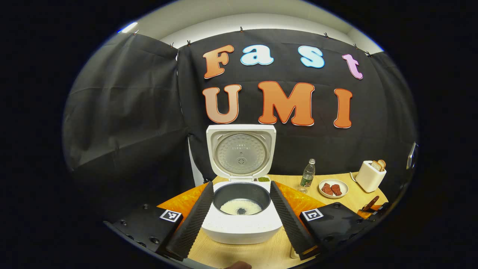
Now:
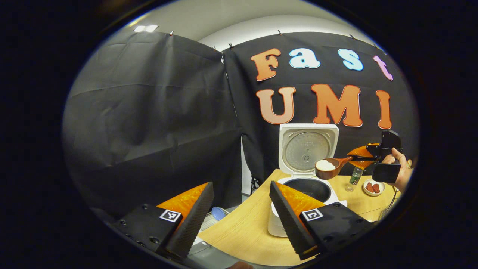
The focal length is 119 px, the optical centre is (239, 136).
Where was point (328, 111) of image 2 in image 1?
[275, 109]
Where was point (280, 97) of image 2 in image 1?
[225, 95]
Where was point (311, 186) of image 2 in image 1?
[251, 190]
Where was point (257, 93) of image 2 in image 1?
[204, 91]
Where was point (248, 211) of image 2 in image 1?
hidden
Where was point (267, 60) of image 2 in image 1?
[218, 57]
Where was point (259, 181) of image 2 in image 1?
[211, 181]
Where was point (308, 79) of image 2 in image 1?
[257, 76]
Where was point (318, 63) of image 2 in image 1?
[271, 60]
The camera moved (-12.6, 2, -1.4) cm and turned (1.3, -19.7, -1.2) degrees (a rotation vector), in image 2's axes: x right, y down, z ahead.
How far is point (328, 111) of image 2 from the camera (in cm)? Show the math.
Match in image 1: (275, 109)
Lens distortion: too large to triangulate
Estimated depth ≈ 60.7 cm
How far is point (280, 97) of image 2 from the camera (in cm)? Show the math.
Match in image 1: (225, 95)
Lens distortion: too large to triangulate
Estimated depth ≈ 84.0 cm
